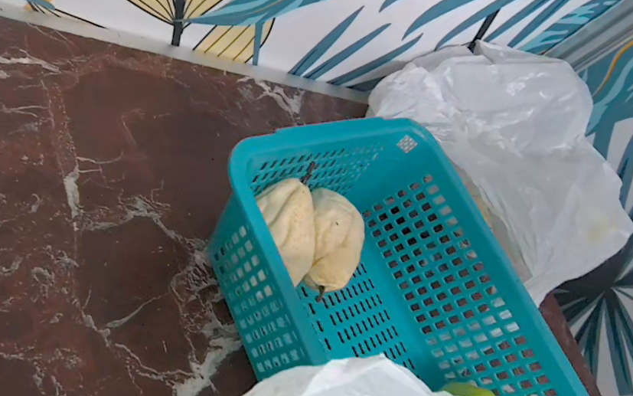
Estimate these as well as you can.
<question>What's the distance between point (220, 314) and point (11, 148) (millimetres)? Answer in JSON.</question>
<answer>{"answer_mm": 208}</answer>
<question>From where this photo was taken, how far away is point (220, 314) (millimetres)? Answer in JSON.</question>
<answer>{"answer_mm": 419}</answer>
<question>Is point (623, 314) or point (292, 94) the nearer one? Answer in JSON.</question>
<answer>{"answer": "point (292, 94)"}</answer>
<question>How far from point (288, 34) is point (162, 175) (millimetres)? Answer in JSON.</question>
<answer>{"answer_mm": 256}</answer>
